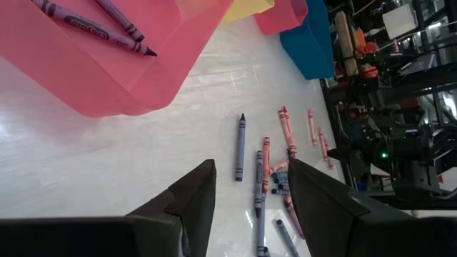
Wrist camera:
Between the purple crayon at x=56, y=11 and the pink tray at x=110, y=81, which sits closer to the tool tip?
pink tray
Am I, at my fingertips, closer than 43 centimeters to the blue crayon at x=241, y=130?
yes
